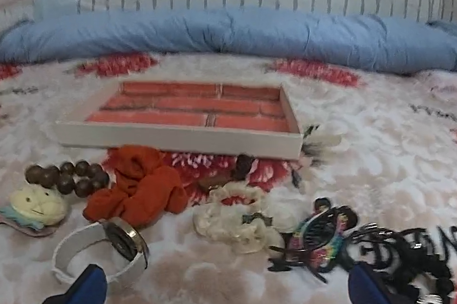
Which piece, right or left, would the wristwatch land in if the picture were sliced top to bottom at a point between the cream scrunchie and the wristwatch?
left
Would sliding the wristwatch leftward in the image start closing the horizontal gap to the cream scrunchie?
no
